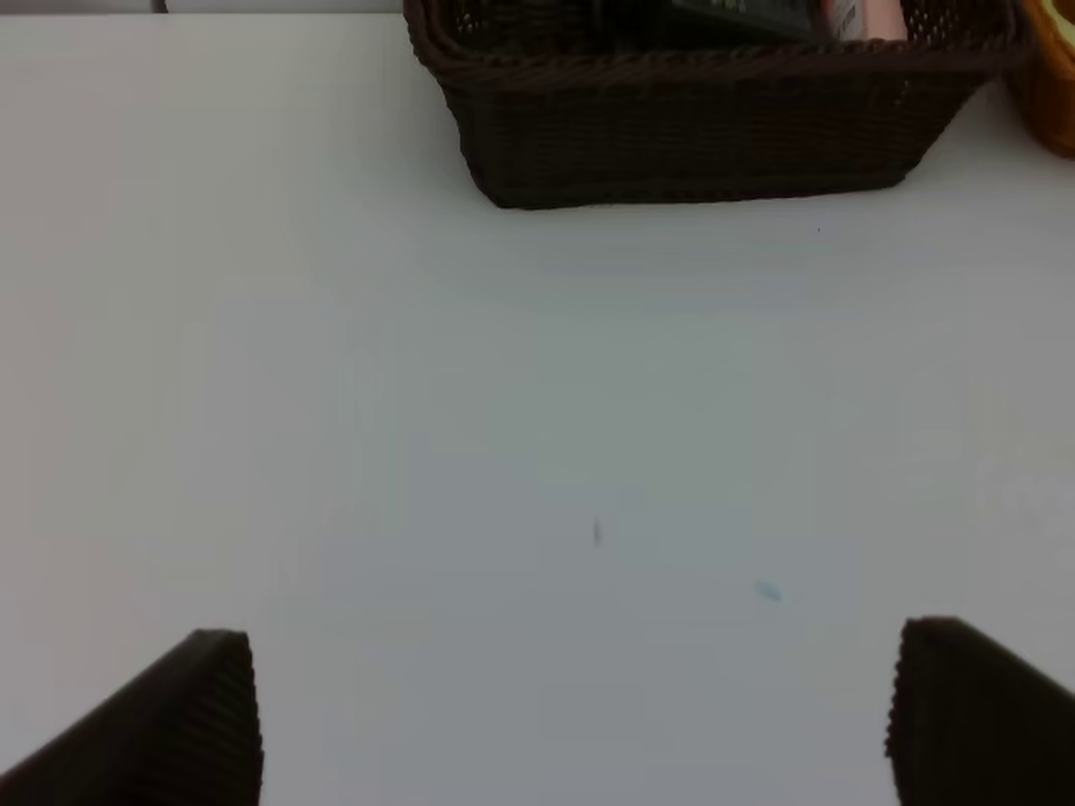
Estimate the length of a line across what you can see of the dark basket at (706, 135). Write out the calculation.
Physical size: about 25.3 cm
Edge pixels: (447, 104), (963, 104)
Apparent size = 963 - 447 = 516 px
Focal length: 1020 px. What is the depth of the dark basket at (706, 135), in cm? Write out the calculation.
Depth = focal length * physical size / apparent size = 1020 * 25.3 / 516 = 50.0 cm
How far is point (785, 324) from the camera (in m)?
0.502
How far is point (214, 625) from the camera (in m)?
0.393
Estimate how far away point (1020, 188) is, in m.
0.571
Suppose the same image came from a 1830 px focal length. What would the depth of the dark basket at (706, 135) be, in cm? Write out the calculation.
Depth = focal length * physical size / apparent size = 1830 * 25.3 / 516 = 89.7 cm
